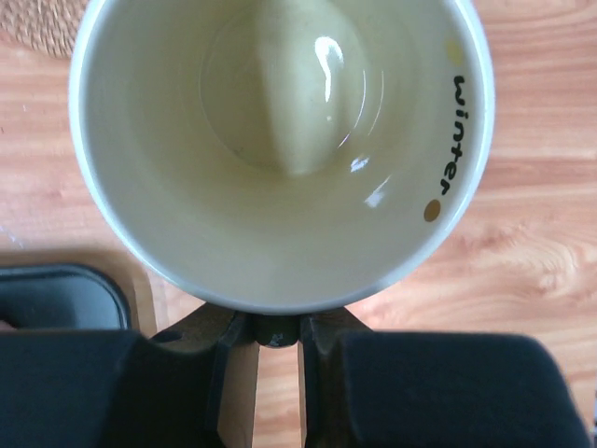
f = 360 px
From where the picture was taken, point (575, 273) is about 29 cm away.
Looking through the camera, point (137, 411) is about 4 cm away.
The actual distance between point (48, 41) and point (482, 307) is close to 35 cm.
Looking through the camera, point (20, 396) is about 3 cm away.
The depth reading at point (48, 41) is 22 cm.
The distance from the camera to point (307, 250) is 11 cm.
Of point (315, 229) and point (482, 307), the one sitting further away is point (482, 307).
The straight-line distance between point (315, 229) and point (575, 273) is 28 cm.
